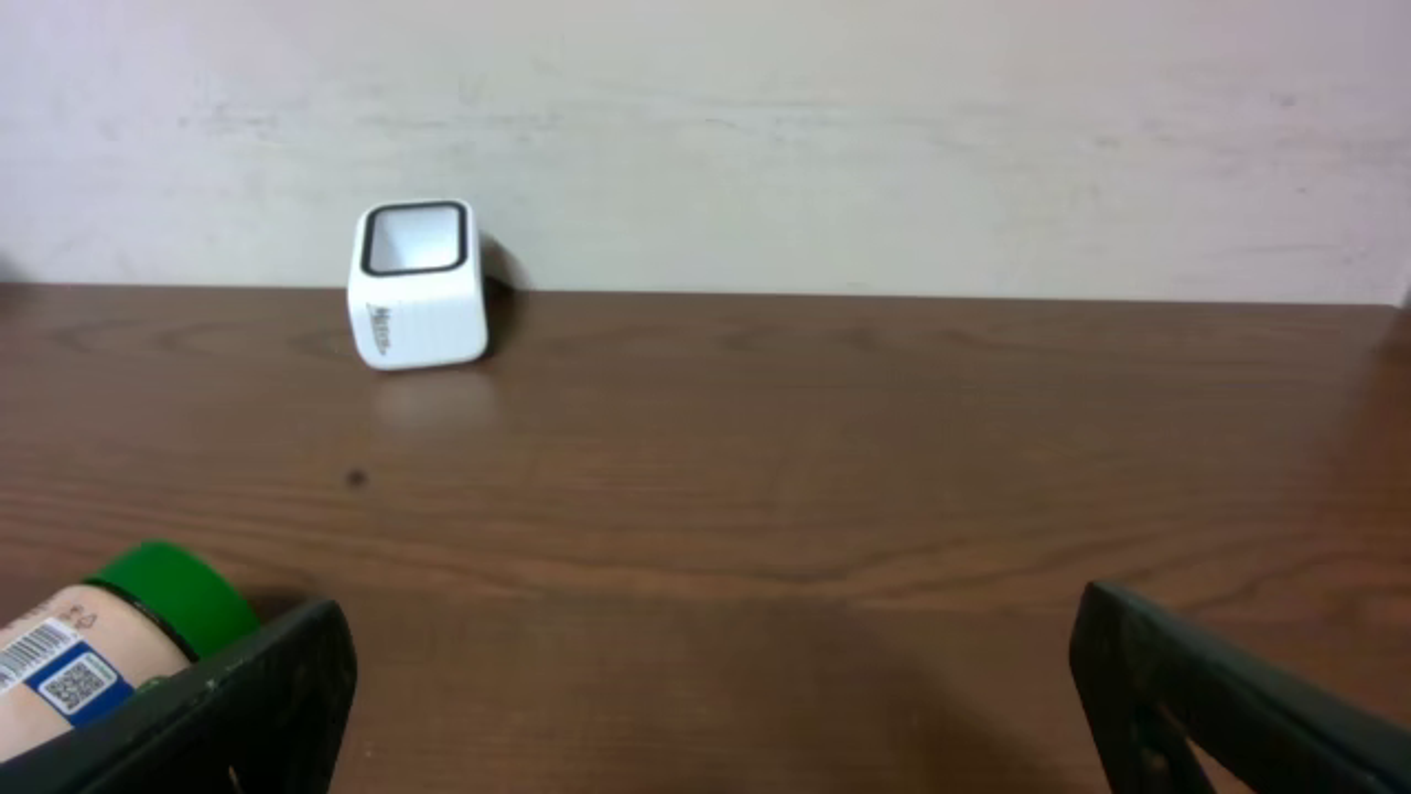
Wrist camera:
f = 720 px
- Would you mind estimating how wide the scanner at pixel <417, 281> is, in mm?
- 86 mm
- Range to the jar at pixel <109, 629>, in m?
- 0.223 m
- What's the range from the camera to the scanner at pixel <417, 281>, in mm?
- 470 mm
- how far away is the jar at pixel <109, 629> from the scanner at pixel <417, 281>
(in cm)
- 28.8 cm
